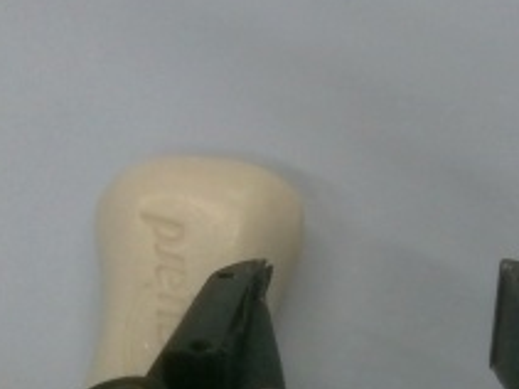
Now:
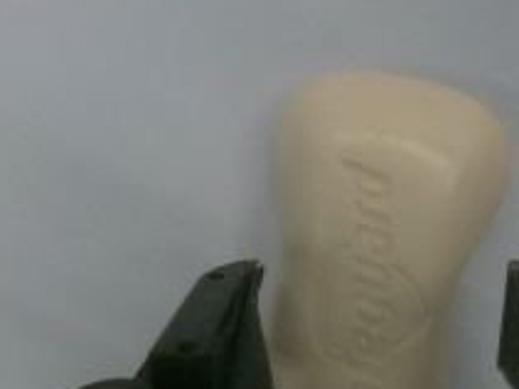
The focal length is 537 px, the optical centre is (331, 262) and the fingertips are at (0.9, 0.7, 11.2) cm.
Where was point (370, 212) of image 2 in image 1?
[167, 255]
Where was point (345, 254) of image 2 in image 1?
[147, 293]
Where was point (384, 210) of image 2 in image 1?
[180, 251]
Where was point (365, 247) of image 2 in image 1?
[164, 284]
